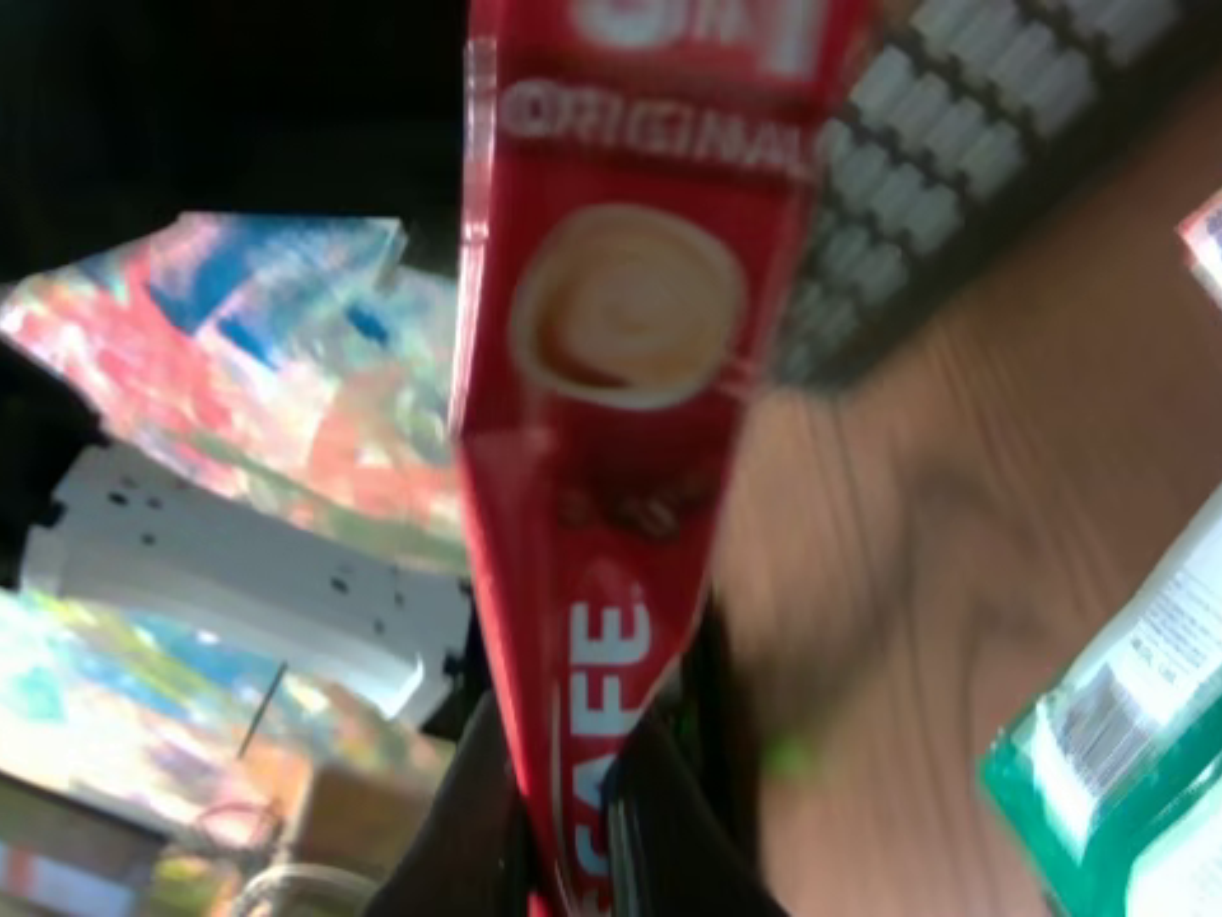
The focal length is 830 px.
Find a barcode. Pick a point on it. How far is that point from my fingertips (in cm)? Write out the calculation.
Where the fingertips would meet: pixel (548, 758), depth: about 9.5 cm
Barcode: pixel (1103, 727), depth: about 25.1 cm
Ahead = object depth - fingertip depth = 25.1 - 9.5 = 15.6 cm
Right of the fingertips: about 17.0 cm
Down from the fingertips: about 4.9 cm
Straight-line distance = sqrt(ahead^2 + right^2 + down^2) = sqrt(15.6^2 + 17.0^2 + 4.9^2) = 23.6 cm
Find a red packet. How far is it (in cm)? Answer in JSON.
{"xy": [650, 103], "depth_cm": 6.4}
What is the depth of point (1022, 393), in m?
0.372
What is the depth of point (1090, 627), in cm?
29.6
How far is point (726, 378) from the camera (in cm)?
7.1
